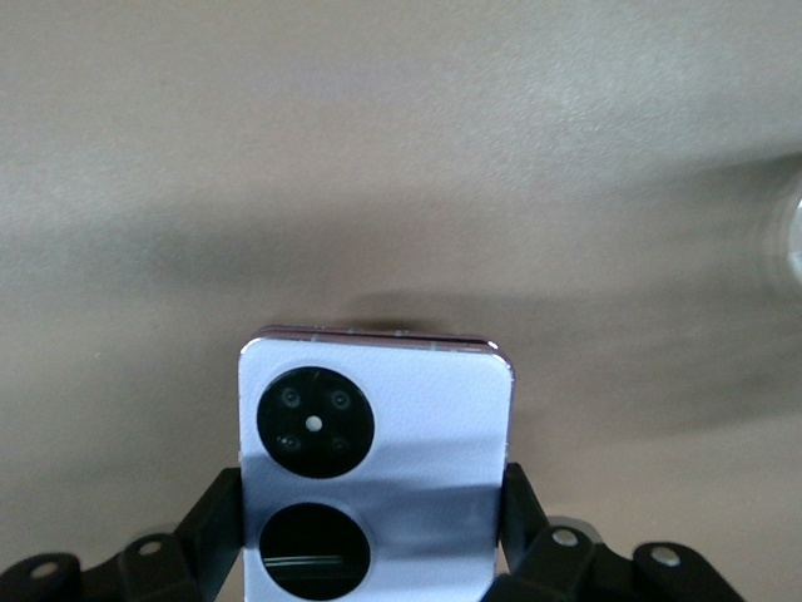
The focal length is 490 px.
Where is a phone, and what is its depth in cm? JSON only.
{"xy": [374, 432], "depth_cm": 12.5}
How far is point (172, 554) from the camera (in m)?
0.105
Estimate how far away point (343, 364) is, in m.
0.123
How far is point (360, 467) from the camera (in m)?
0.127
